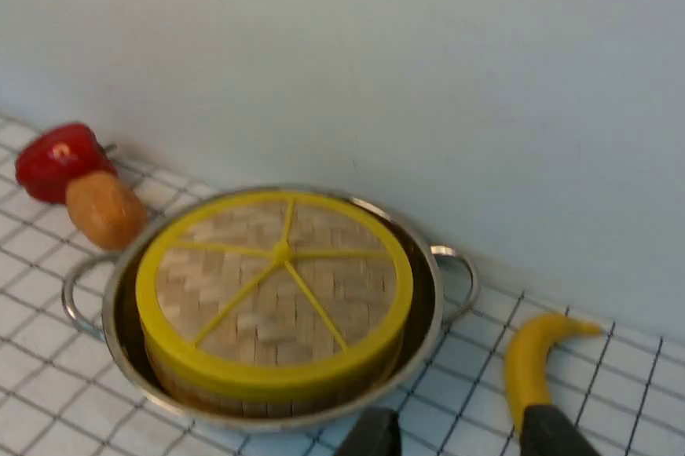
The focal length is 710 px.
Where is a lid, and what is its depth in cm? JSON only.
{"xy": [275, 277], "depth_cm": 57.1}
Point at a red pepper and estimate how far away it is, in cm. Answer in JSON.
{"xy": [65, 155], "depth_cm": 71.1}
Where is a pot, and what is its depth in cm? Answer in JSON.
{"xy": [121, 332], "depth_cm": 57.4}
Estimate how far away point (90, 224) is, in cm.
68.3
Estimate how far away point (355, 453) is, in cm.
9.7
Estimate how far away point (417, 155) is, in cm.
66.4
